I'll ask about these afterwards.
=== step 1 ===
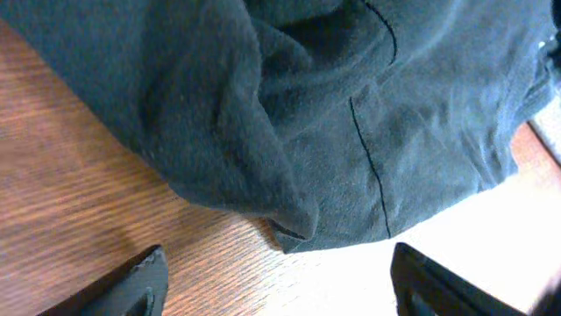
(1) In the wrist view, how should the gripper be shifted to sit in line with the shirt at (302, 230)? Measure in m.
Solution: Right by 0.009 meters / up by 0.003 meters
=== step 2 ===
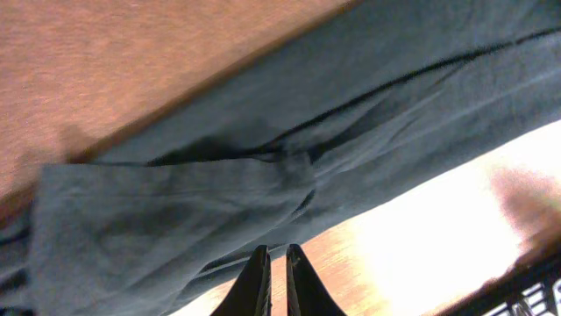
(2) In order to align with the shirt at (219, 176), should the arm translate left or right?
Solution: Left
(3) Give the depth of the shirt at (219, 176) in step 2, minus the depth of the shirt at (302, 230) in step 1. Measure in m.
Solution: 0.117 meters
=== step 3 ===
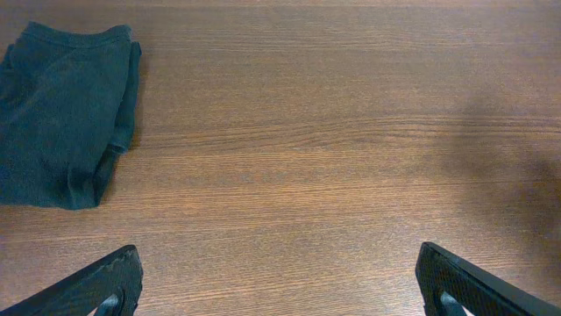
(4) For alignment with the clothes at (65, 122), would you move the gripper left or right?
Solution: Left
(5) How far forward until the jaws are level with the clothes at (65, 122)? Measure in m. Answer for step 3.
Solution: Around 0.235 meters
